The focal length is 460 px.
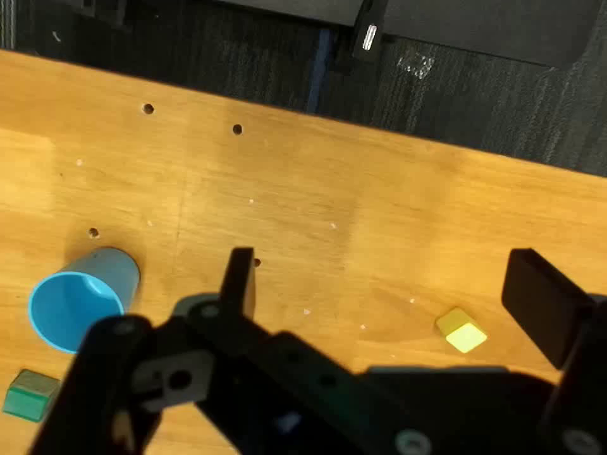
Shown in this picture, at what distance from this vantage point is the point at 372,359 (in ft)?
1.628

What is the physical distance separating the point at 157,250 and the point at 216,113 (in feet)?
0.472

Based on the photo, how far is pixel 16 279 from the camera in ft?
1.492

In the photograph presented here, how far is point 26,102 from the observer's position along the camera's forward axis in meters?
0.406

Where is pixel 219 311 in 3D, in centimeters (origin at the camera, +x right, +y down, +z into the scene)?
(-2.1, 2.1, 11.4)

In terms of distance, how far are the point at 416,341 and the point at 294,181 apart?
21.6 centimetres

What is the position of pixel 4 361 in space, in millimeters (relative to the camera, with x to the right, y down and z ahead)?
(-314, 140, 484)

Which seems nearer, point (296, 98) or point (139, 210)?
point (139, 210)

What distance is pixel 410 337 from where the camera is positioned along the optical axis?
0.489 m

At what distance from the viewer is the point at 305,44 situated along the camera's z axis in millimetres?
1129

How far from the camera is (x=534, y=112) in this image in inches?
47.33

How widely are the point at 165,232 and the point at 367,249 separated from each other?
7.71 inches

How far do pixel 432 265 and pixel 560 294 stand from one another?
339 millimetres

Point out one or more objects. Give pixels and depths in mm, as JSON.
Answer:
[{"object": "cup", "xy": [83, 297], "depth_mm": 447}]

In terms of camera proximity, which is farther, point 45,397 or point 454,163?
point 45,397

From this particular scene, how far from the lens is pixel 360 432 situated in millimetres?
69

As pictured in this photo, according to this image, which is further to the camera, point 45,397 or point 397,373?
point 45,397

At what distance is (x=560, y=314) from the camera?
129 mm
